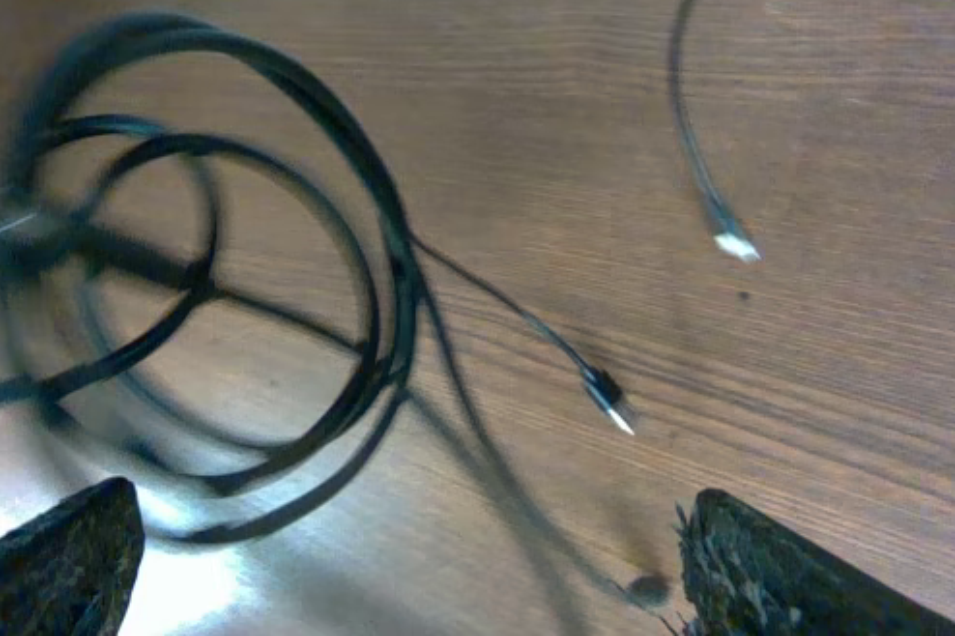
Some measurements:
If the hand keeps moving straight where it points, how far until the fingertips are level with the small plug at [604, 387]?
19.9 centimeters
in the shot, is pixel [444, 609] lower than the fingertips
yes
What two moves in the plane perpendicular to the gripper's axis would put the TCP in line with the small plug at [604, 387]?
9.3 centimeters to the right, then 10.9 centimeters down
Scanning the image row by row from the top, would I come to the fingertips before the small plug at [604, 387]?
no
